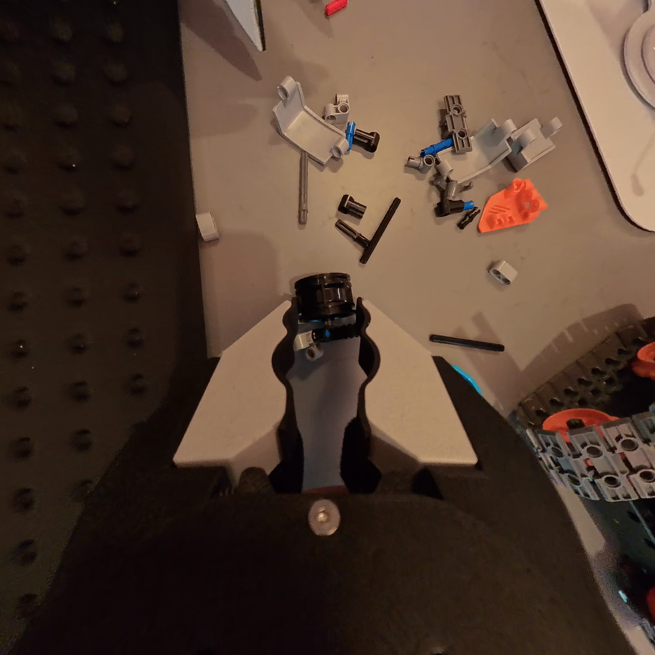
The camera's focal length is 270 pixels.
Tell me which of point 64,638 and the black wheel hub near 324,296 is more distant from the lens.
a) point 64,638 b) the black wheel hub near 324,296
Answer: b
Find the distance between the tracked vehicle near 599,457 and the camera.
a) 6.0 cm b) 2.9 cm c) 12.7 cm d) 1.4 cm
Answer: c
